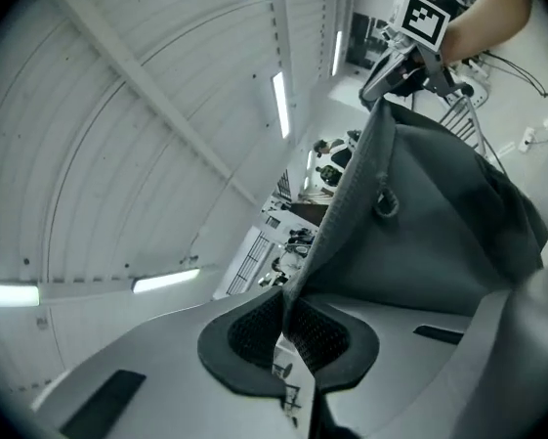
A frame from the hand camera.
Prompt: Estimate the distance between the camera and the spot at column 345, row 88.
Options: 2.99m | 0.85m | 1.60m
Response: 2.99m

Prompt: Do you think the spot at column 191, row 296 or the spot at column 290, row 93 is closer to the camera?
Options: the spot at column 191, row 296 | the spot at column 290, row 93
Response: the spot at column 290, row 93

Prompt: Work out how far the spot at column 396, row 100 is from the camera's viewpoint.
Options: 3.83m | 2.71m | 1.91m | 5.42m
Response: 2.71m

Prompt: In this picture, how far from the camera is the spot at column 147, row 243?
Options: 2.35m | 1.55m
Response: 1.55m

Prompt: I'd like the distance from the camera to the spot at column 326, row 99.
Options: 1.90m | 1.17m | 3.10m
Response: 3.10m

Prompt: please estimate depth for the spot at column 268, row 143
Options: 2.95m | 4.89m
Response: 2.95m

